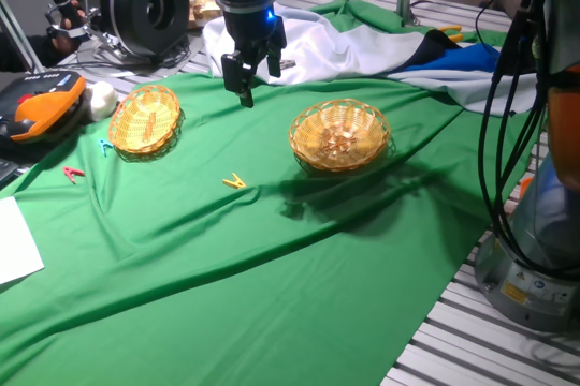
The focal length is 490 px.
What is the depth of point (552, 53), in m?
0.497
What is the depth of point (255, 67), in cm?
76.3
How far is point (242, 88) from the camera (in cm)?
75.7
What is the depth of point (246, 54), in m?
0.742
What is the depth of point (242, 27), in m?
0.712
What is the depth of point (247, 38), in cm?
72.4
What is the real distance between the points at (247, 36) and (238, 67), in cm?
4.5
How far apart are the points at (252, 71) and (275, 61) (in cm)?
8.8
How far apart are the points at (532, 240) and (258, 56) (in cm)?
48.3
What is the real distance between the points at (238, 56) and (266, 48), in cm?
6.7
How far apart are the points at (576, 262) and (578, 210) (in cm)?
14.3
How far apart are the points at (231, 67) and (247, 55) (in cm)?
3.4
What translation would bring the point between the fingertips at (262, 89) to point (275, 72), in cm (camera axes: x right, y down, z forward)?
2.0, -3.4, 1.8
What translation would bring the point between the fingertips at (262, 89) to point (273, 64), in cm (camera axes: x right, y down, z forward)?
1.7, -4.4, 0.8
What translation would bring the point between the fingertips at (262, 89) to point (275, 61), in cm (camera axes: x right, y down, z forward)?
2.2, -4.8, 0.1
